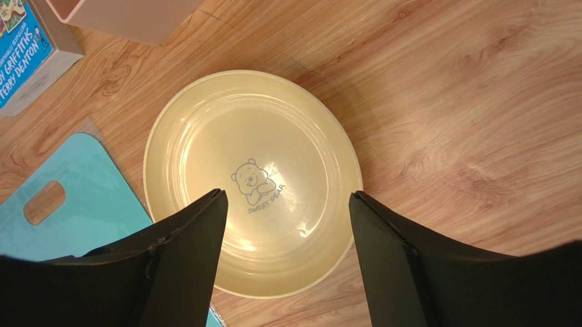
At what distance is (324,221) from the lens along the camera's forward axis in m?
0.256

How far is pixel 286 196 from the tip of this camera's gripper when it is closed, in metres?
0.115

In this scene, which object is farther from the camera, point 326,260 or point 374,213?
point 326,260

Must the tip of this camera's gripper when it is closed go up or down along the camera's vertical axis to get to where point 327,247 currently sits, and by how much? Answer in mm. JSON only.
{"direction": "down", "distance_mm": 55}

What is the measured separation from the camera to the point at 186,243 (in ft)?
0.307

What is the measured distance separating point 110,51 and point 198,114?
0.119 meters

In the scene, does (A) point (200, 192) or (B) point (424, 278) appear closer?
(B) point (424, 278)

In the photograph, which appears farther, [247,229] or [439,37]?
[247,229]

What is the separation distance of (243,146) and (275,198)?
0.056 meters

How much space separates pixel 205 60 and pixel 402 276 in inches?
9.72

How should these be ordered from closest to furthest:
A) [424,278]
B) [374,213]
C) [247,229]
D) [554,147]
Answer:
[424,278] < [374,213] < [554,147] < [247,229]

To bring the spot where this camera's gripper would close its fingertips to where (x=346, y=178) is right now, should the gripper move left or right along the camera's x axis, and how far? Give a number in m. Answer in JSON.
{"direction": "right", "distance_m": 0.047}

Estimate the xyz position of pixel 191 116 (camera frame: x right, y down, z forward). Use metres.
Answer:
(-0.087, -0.042, 0.267)

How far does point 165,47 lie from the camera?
27.3 cm

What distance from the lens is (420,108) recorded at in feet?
0.736

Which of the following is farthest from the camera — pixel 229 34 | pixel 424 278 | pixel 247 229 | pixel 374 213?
pixel 247 229

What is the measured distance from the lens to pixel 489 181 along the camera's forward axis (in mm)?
221

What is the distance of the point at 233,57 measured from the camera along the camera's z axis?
0.257 meters

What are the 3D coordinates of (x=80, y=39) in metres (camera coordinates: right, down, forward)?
(-0.212, -0.126, 0.297)

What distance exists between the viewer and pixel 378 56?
0.741 feet

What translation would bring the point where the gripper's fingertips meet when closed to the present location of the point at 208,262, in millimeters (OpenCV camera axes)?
(-31, 23, -32)

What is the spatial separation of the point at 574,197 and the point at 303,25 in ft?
0.779

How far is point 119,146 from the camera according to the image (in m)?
0.308

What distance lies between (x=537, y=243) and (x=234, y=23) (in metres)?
0.299

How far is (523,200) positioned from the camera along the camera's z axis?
21.7 cm

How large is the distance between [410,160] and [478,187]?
0.054 metres

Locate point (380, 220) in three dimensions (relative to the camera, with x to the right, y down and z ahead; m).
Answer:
(0.032, 0.020, 0.099)
